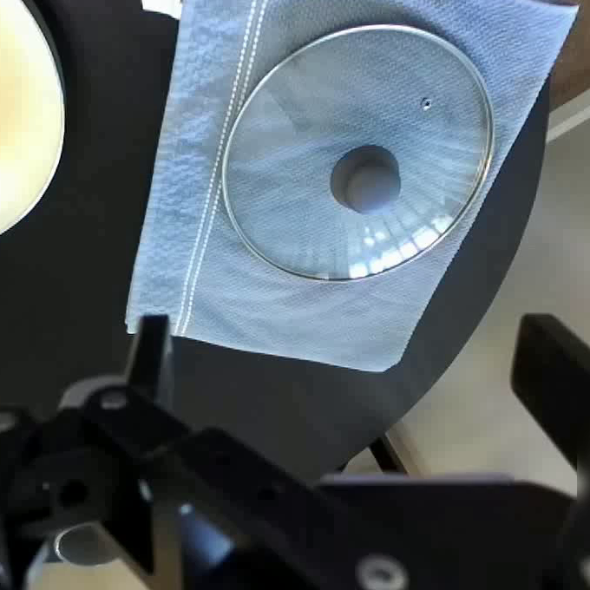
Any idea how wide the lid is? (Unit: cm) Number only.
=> 26.3
